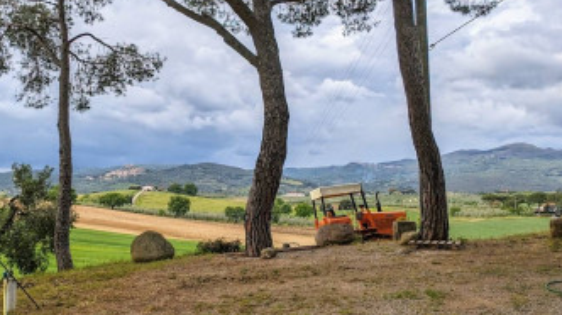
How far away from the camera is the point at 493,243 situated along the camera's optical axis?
11.6 meters

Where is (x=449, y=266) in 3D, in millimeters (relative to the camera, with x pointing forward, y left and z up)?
(8576, -2544, -1700)

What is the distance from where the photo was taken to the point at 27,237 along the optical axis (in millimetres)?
16350

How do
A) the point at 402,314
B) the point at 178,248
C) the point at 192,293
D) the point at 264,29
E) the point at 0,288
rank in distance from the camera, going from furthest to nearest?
the point at 178,248 → the point at 264,29 → the point at 0,288 → the point at 192,293 → the point at 402,314

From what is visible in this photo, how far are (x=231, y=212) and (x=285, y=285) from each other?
3840 cm

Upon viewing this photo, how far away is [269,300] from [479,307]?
7.67ft

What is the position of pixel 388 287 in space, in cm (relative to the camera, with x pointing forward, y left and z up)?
(710, -135, -171)

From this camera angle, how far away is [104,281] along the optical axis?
8.55 meters

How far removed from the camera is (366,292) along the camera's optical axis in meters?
6.84

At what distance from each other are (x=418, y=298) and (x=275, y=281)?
2233mm

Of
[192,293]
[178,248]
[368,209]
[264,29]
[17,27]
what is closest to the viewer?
[192,293]

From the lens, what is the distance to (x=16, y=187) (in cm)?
1702

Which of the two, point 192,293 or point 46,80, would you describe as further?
point 46,80

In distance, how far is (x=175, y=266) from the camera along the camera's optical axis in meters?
9.89

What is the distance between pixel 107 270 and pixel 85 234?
84.3 feet

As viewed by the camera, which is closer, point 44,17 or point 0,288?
point 0,288

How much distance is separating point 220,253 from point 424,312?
7.29 meters

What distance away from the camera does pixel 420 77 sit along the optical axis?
11.1m

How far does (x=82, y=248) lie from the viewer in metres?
28.4

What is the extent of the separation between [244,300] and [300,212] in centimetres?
3765

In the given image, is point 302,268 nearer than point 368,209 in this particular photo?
Yes

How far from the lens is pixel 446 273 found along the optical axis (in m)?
7.99

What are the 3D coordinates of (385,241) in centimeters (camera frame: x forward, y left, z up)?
(1261, -233, -196)
